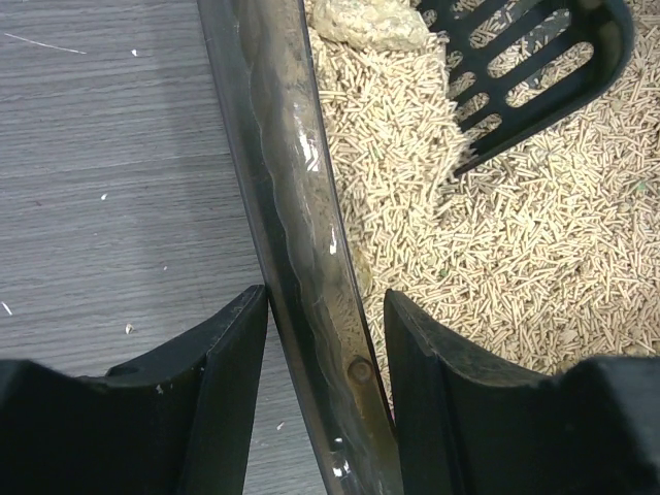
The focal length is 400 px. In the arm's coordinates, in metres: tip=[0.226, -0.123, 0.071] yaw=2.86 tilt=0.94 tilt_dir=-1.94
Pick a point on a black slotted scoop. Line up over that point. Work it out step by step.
Black slotted scoop: pixel (599, 23)
Going straight down, the gripper lands at: (324, 295)
Offset right in the picture ≈ 0.089 m
Offset up in the picture ≈ 0.093 m
Picture right, in the arm's axes = (cos(yaw), sin(yaw)) = (cos(2.86), sin(2.86)) = (-0.961, 0.278)
Picture up, in the arm's axes = (-sin(yaw), cos(yaw)) = (-0.278, -0.961)
Move = offset right · picture right + offset up · picture up = 0.089 · (-0.961, 0.278) + 0.093 · (-0.278, -0.961) = (-0.111, -0.065) m
Target = tip + move = (0.226, -0.123) + (-0.111, -0.065) = (0.115, -0.188) m
Distance to move = √((-0.111)² + (-0.065)²) = 0.129 m
Lined up before the move (within 0.02 m)? 0.129 ≥ 0.02, so no
